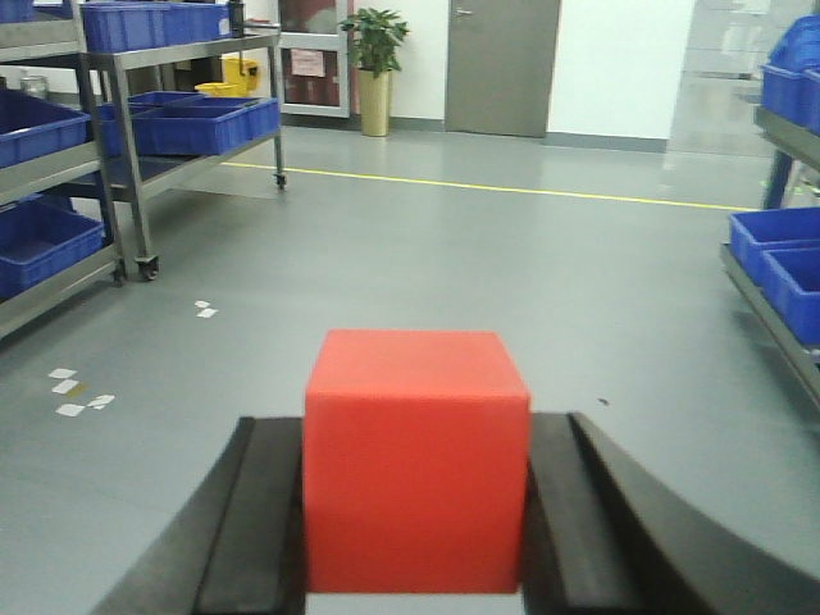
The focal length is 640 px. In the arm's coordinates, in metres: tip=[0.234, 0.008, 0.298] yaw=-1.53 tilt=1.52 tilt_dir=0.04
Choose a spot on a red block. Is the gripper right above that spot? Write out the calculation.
Red block: at (417, 481)
Going straight down, the gripper lands at: (406, 446)
Gap right in the picture ~ 0.001 m
Gap up in the picture ~ -0.024 m
Picture right, in the arm's axes = (cos(yaw), sin(yaw)) = (cos(-1.53), sin(-1.53)) = (0.041, -0.999)
Picture up, in the arm's axes = (-sin(yaw), cos(yaw)) = (0.999, 0.041)
Move = gap right * picture right + gap up * picture up = 0.001 * (0.041, -0.999) + (-0.024) * (0.999, 0.041) = (-0.024, -0.002) m
Target = tip + move = (0.234, 0.008) + (-0.024, -0.002) = (0.210, 0.006) m
Length of the move = sqrt((-0.024)**2 + (-0.002)**2) = 0.024 m
Lined up (within 0.02 m)? 0.024 >= 0.02, so no
